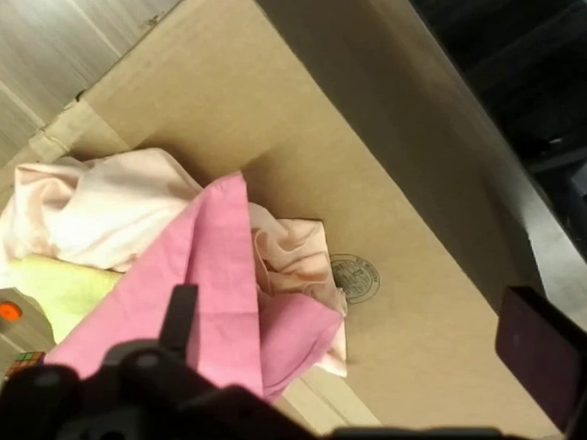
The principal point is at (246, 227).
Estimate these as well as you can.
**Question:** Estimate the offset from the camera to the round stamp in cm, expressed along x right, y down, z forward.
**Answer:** (8.5, 3.9, 42.7)

